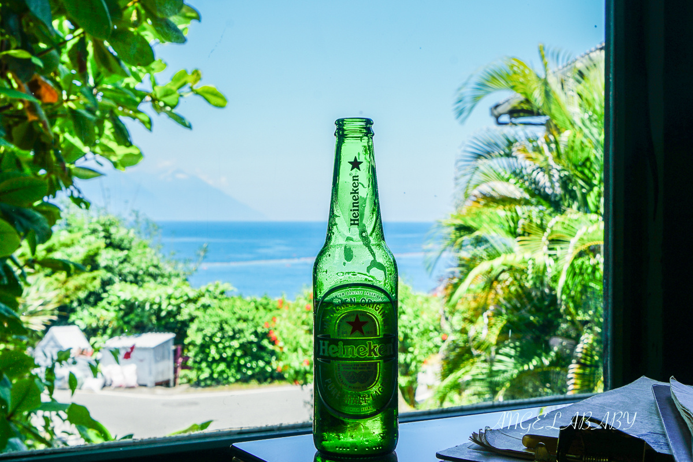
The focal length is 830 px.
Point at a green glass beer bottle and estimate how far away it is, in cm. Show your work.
Pixel: (354, 309)
Edge pixels: (354, 118), (357, 454)
Apparent size = sqrt((357 - 354)^2 + (454 - 118)^2) = 336 px
Physical size: about 23.0 cm
Depth = focal length * physical size / apparent size = 830 * 23.0 / 336 = 56.8 cm
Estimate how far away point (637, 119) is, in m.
0.776
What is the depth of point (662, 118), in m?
0.769
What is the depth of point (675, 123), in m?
0.770
